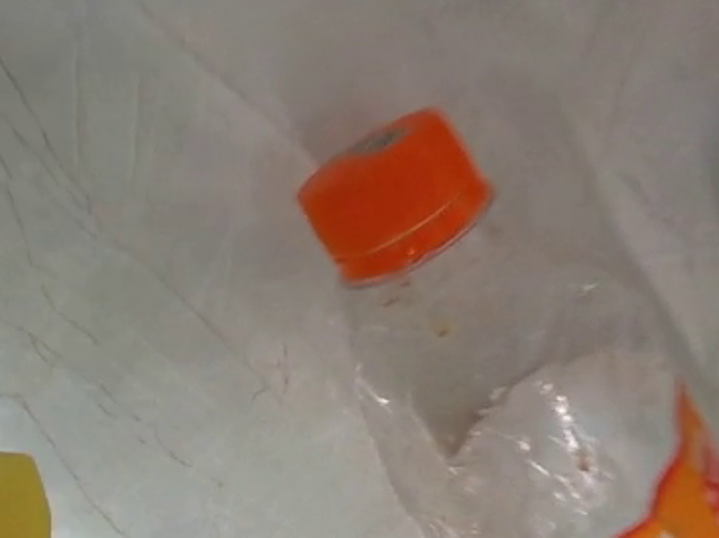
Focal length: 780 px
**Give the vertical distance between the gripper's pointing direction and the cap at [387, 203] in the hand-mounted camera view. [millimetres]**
up: 13

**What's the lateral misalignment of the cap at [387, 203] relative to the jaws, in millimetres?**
left: 7

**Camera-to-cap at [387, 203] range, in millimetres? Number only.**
133

